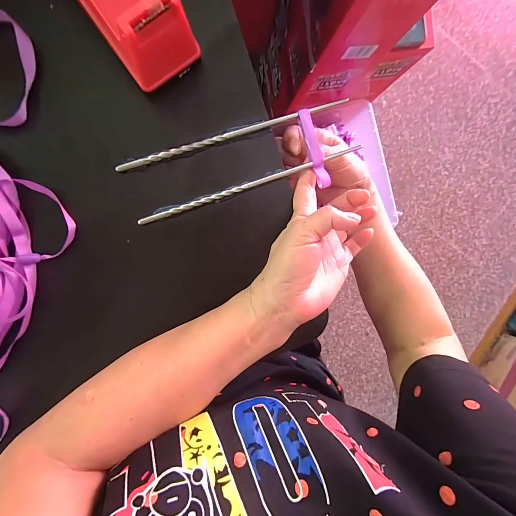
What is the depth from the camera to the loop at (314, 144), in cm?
26.6
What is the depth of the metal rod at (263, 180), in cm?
26.4
